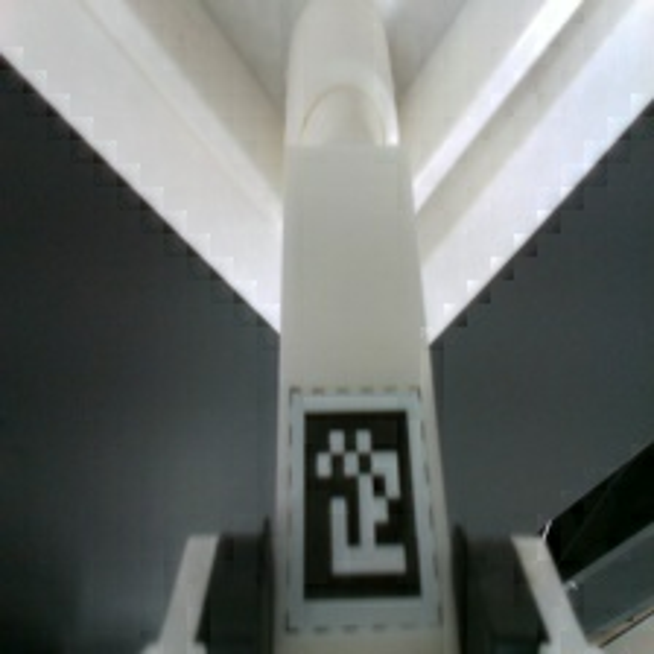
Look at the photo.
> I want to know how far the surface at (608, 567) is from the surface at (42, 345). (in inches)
40.4 inches
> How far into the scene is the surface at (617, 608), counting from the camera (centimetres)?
96.0 centimetres
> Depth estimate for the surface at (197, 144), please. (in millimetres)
129 millimetres
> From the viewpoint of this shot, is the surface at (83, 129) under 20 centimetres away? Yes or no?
yes
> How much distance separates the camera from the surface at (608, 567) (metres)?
0.923 metres
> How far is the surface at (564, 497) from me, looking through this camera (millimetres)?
276 millimetres
